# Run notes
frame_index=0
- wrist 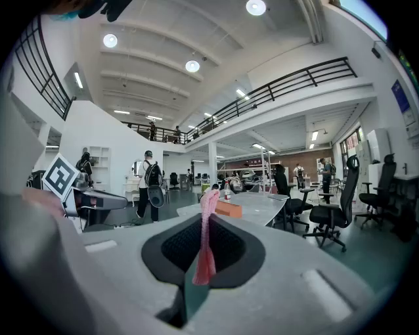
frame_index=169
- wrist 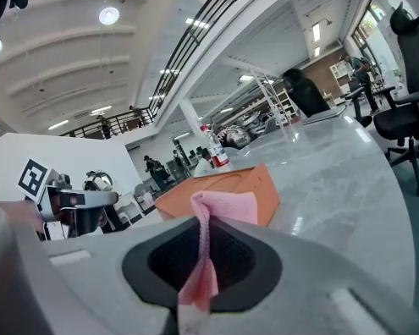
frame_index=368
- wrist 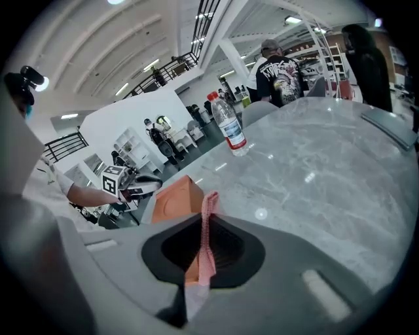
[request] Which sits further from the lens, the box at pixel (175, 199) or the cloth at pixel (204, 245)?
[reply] The box.
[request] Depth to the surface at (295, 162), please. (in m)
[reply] 0.20 meters.
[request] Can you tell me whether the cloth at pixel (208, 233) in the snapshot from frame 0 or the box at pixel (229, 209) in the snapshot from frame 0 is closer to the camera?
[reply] The cloth.
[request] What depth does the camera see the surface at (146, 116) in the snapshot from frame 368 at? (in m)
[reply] 2.77 meters.
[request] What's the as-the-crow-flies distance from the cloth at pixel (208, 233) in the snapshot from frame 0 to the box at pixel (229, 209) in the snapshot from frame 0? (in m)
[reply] 0.61 meters.
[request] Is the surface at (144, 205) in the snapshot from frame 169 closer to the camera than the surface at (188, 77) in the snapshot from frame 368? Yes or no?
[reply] Yes.
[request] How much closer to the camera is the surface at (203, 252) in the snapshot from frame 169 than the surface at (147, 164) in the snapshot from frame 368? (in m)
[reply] 3.25 meters.
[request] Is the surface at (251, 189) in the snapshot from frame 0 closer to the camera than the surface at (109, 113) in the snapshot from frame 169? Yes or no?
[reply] Yes.
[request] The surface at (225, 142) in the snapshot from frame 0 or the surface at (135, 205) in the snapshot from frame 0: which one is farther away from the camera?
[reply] The surface at (225, 142) in the snapshot from frame 0.
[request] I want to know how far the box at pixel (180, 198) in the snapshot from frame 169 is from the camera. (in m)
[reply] 0.28 meters.
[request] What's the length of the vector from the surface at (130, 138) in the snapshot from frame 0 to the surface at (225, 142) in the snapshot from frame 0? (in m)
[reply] 4.20 meters.
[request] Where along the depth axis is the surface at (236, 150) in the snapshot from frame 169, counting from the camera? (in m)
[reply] 1.09 meters.
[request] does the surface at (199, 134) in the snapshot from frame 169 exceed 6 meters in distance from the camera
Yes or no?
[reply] No.
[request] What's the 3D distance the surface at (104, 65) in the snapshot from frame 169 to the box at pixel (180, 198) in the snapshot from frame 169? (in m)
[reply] 6.29 meters.
